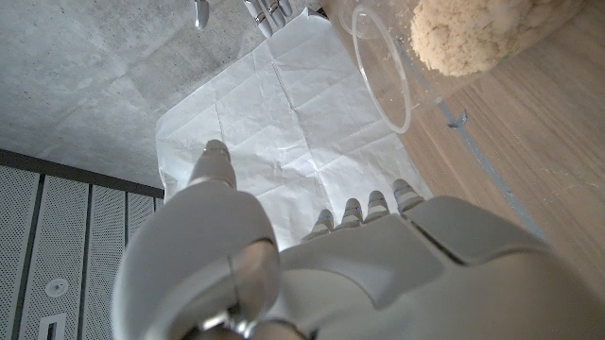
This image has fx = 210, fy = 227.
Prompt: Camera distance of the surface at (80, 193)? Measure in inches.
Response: It's roughly 47.2 in from the lens.

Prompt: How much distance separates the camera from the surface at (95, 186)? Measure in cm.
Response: Maybe 127.7 cm.

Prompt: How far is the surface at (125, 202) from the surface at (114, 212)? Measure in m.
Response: 0.090 m

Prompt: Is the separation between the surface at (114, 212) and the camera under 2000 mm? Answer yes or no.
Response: yes

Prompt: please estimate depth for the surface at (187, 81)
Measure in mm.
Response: About 1005 mm.

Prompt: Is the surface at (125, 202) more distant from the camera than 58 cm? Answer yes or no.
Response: yes

